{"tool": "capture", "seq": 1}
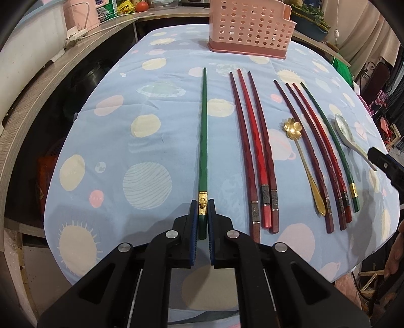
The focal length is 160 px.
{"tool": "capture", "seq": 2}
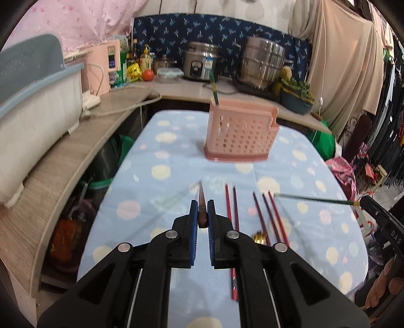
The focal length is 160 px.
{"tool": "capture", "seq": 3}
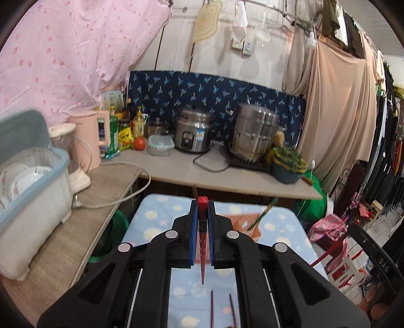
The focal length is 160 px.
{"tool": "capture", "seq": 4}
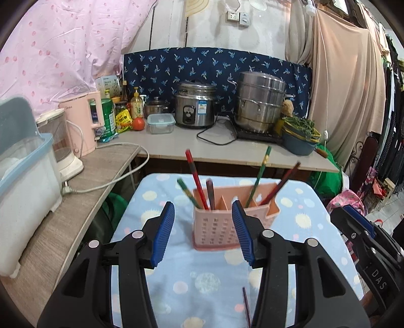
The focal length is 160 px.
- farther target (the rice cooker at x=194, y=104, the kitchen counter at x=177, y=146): The rice cooker
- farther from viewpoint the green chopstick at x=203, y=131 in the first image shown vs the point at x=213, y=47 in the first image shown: The point at x=213, y=47 in the first image shown
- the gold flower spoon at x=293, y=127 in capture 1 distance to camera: 16.2 centimeters
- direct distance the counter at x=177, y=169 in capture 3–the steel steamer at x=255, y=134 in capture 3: 46.0 centimeters
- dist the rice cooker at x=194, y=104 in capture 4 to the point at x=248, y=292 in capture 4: 82.0 centimeters
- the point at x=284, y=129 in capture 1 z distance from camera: 16.8 centimeters
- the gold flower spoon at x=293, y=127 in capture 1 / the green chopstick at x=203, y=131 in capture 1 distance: 10.9 centimeters
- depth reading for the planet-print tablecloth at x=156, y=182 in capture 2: 32.3 centimeters
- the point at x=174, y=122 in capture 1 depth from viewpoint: 16.6 centimeters
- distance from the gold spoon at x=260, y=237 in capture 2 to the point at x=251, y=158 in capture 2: 22.2 centimeters
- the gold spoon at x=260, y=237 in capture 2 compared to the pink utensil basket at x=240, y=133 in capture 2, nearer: The gold spoon
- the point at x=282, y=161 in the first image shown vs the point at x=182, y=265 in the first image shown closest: The point at x=182, y=265 in the first image shown
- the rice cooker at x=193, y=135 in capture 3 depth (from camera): 89.5 centimeters
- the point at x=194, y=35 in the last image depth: 87.2 centimeters
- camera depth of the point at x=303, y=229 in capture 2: 26.4 centimeters
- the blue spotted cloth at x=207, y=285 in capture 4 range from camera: 24.4 centimeters
